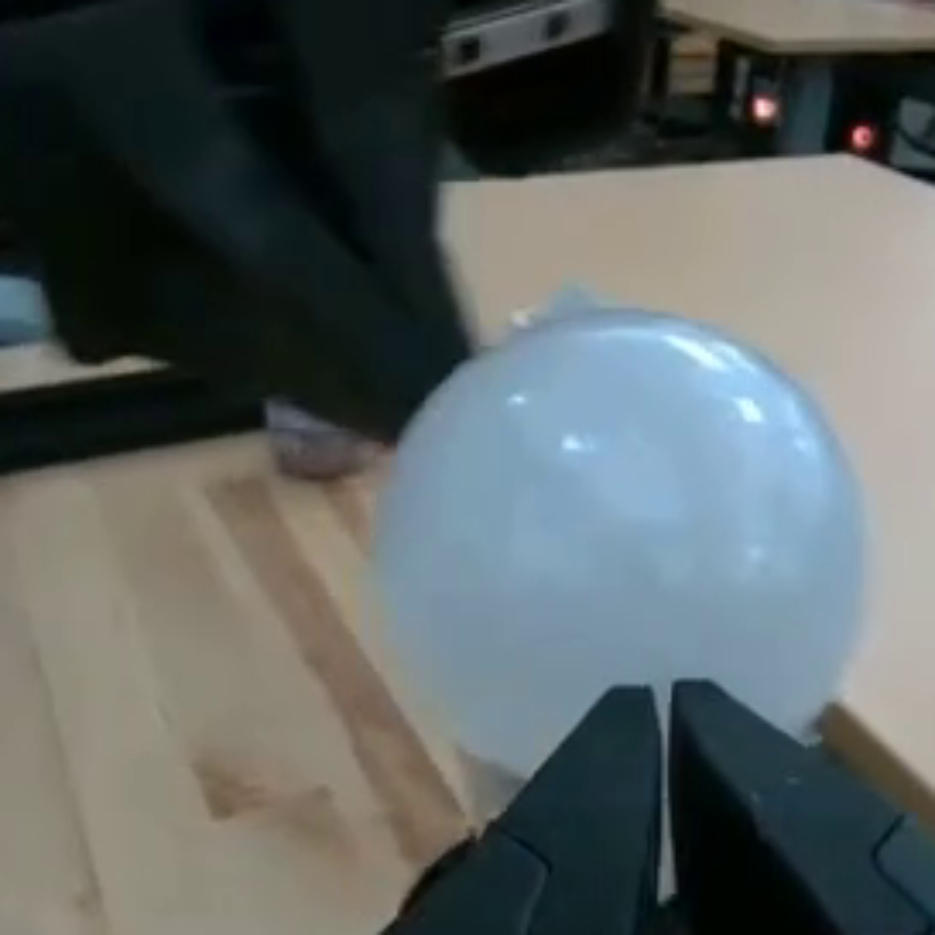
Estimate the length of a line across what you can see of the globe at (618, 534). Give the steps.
Physical size ≈ 6.1 cm
Opposite edges: (375, 592), (854, 478)
Apparent size = sqrt((854 - 375)^2 + (592 - 478)^2) = 492 px
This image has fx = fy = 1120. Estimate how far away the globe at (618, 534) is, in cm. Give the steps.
Distance from the camera = focal length * physical size / apparent size = 1120 * 6.1 / 492 = 13.9 cm
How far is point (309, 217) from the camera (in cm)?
15.5
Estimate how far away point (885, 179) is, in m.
1.309
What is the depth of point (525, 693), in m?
0.132
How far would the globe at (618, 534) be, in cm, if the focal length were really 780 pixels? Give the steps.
Distance from the camera = focal length * physical size / apparent size = 780 * 6.1 / 492 = 9.7 cm
